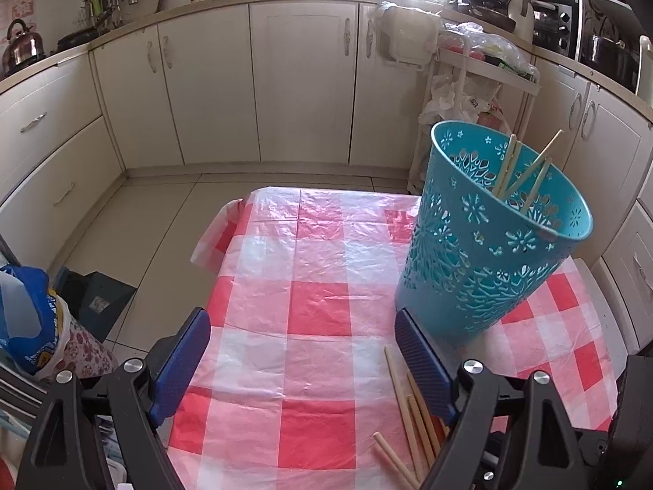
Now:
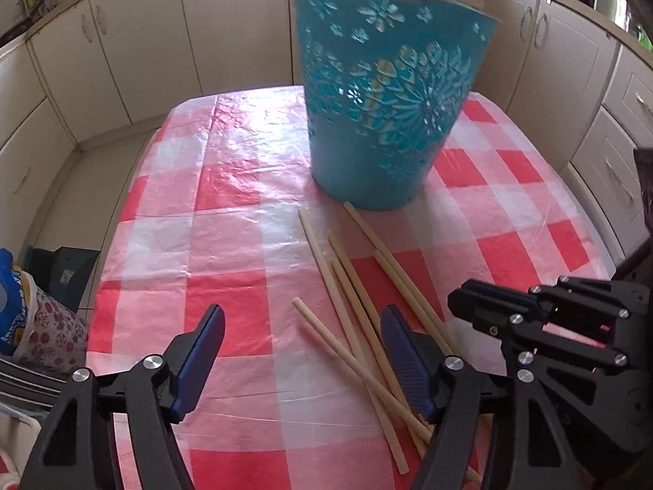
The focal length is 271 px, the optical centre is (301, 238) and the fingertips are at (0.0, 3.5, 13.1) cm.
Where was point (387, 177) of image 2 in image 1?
[466, 333]
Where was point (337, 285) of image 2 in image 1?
[411, 416]
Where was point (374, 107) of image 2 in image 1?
[480, 296]
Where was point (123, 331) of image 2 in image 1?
[215, 438]
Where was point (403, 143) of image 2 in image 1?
[489, 316]
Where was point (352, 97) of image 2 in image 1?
[467, 286]
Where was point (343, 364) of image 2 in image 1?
[402, 477]
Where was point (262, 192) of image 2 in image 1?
[353, 323]
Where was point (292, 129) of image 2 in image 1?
[377, 251]
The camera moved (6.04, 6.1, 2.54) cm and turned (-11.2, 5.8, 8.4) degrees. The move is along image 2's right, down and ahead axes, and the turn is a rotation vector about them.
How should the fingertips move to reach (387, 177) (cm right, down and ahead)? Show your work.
Same point in image 1: (466, 333)
Lens distortion: too large to triangulate
Depth ≈ 17.2 cm
Right of the camera ≈ 5.8 cm
Down from the camera ≈ -4.1 cm
Offset = (right, down, depth) - fingertips = (5.8, -4.1, 17.2) - (0.0, 3.5, 13.1) = (5.8, -7.6, 4.1) cm
Would closing now pinch that exact spot? no
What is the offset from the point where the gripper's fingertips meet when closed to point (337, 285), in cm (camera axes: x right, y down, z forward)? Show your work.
Same point in image 1: (411, 416)
Lens distortion: too large to triangulate
Depth ≈ 17.0 cm
Right of the camera = (x - centre x) × depth / focal length = (337 - 301) × 17.0 / 271 = 2.3 cm
Down from the camera = (y - centre y) × depth / focal length = (285 - 238) × 17.0 / 271 = 2.9 cm
Offset = (right, down, depth) - fingertips = (2.3, 2.9, 17.0) - (0.0, 3.5, 13.1) = (2.3, -0.6, 3.9) cm
Would closing now pinch that exact spot? no
